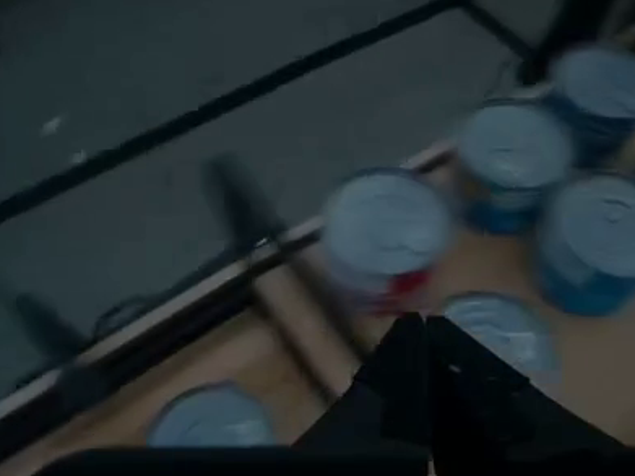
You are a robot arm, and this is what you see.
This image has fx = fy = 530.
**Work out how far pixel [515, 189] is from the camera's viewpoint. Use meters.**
0.36

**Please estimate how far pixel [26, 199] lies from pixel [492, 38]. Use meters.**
1.61

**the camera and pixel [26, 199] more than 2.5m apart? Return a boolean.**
false

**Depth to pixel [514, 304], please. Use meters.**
0.33

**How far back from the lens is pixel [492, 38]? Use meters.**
1.87

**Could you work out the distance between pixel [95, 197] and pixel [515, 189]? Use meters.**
1.43

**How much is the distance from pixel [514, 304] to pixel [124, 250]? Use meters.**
1.30

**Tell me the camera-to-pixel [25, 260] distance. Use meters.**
1.48

